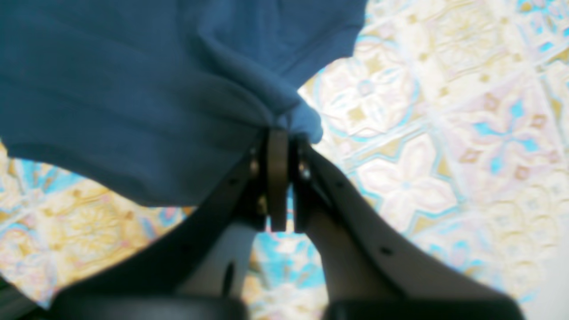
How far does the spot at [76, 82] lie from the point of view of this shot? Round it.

Estimated at 18 cm.

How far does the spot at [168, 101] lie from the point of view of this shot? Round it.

Estimated at 19 cm.

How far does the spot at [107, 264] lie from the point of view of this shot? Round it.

Estimated at 22 cm.

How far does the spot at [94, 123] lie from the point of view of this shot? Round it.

Estimated at 19 cm.

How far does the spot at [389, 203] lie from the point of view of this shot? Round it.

Estimated at 21 cm.

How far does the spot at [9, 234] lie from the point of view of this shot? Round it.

Estimated at 22 cm.

